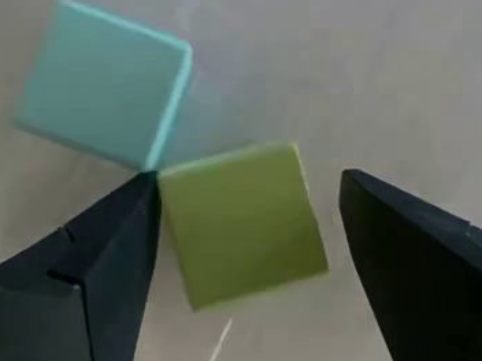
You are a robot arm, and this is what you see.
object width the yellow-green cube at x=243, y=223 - 32 mm
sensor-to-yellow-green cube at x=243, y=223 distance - 99 mm
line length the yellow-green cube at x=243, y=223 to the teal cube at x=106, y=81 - 43 mm
